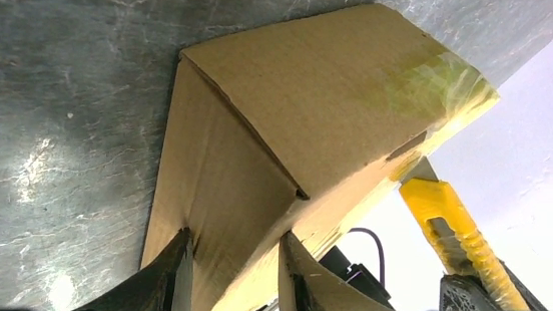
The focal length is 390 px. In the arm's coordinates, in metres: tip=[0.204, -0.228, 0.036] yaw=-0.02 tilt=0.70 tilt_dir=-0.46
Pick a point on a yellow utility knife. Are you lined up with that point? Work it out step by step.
Yellow utility knife: at (449, 228)
Spot straight below the gripper: (234, 239)
Offset right in the image ≈ 0.072 m
Offset up in the image ≈ -0.006 m, ignoring height (the point only appears above the landing spot because of the viewpoint)
Image right, in the arm's axes = (cos(yaw), sin(yaw)) = (cos(-0.02), sin(-0.02)) = (1.000, -0.020)
Image up, in the arm's axes = (-sin(yaw), cos(yaw)) = (0.020, 1.000)
Move = offset right * image right + offset up * image up = 0.072 * (1.000, -0.020) + (-0.006) * (0.020, 1.000) = (0.072, -0.007) m
Target = tip + move = (0.204, -0.228) + (0.072, -0.007) = (0.276, -0.235) m
Distance to move = sqrt(0.072^2 + (-0.007)^2) = 0.072 m
Lined up (within 0.02 m)? 0.072 >= 0.02, so no
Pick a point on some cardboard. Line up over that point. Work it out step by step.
Cardboard: at (300, 119)
Spot straight below the gripper: (234, 239)
Offset right in the image ≈ 0.019 m
Offset up in the image ≈ 0.066 m
Image right, in the arm's axes = (cos(yaw), sin(yaw)) = (cos(-0.02), sin(-0.02)) = (1.000, -0.020)
Image up, in the arm's axes = (-sin(yaw), cos(yaw)) = (0.020, 1.000)
Move = offset right * image right + offset up * image up = 0.019 * (1.000, -0.020) + 0.066 * (0.020, 1.000) = (0.020, 0.066) m
Target = tip + move = (0.204, -0.228) + (0.020, 0.066) = (0.224, -0.162) m
Distance to move = sqrt(0.020^2 + 0.066^2) = 0.069 m
Lined up before the move (within 0.02 m)? 0.069 >= 0.02, so no
